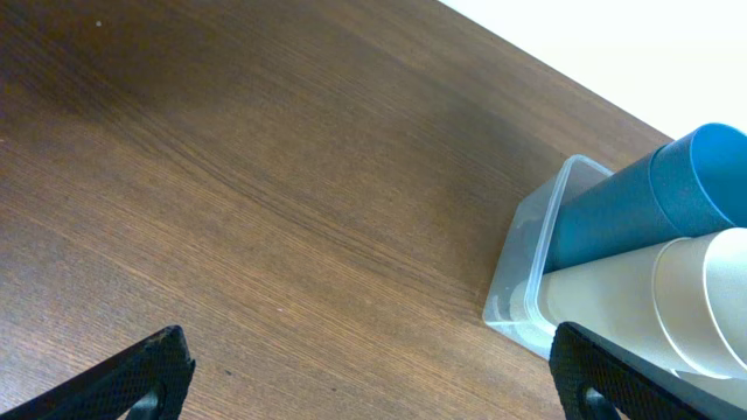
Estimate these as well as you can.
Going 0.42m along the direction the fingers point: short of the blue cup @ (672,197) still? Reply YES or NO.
NO
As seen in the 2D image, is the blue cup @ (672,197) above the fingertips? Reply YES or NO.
YES
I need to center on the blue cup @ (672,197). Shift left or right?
right
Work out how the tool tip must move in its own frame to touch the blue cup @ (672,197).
0.213m right, 0.037m down and 0.173m forward
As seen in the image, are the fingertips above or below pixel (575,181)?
below
